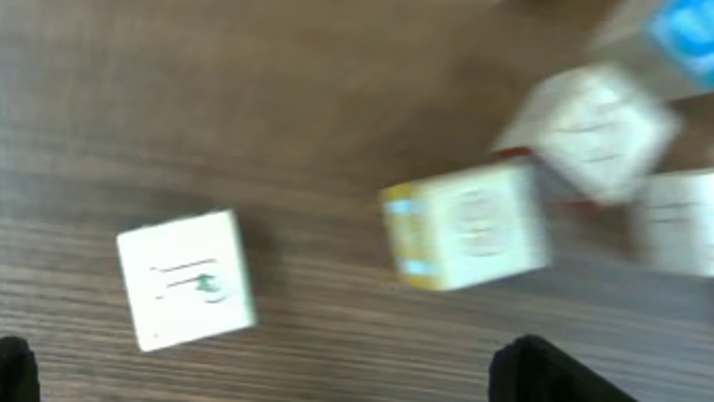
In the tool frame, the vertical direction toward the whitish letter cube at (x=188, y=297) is down.
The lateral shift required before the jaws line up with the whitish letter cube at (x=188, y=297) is 22 mm to the left.
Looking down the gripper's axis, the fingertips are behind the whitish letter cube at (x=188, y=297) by 65 mm.
